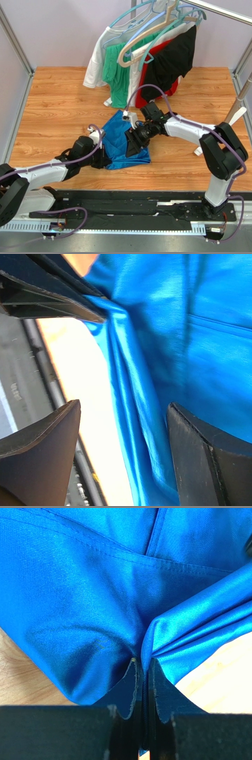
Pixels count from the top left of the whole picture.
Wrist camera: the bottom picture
- the napkin located at (78, 602) from gripper fingertips: 5.8cm.
